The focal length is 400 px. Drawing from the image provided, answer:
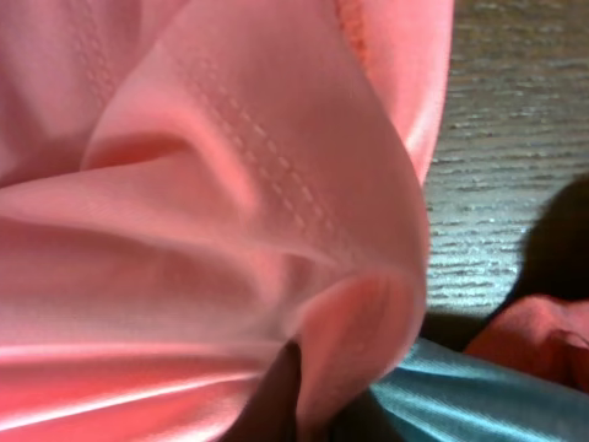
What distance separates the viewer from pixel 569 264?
3.29 inches

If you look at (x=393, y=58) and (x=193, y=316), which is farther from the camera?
(x=193, y=316)

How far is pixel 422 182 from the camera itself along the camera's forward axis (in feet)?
0.253

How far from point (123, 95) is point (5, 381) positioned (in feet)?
0.271

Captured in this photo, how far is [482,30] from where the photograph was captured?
0.066 metres

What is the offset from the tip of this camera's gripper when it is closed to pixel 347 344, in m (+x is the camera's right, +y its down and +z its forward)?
(0.007, -0.010, -0.016)

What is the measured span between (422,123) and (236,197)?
3.8cm

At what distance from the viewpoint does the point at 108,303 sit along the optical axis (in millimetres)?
91

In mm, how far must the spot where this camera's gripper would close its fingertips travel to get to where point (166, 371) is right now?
36

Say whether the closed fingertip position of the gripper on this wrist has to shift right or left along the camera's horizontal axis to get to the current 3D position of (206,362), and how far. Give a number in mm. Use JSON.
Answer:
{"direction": "left", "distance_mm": 25}

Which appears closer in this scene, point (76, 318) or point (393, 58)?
point (393, 58)

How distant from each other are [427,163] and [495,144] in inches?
0.52

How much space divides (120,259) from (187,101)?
1.53 inches

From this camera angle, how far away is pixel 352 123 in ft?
0.237

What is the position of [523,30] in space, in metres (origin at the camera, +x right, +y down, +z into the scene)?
(0.039, -0.032, 0.065)

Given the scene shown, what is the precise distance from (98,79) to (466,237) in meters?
0.078

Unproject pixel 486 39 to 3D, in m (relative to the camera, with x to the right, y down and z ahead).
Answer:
(0.033, -0.031, 0.066)

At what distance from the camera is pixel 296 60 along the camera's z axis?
0.069 m

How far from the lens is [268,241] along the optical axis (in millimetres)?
81

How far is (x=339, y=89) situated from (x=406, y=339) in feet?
0.172

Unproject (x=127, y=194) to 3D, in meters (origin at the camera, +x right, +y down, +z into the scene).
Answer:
(-0.033, -0.005, 0.081)

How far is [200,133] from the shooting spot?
0.075 m

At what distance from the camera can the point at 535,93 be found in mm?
69
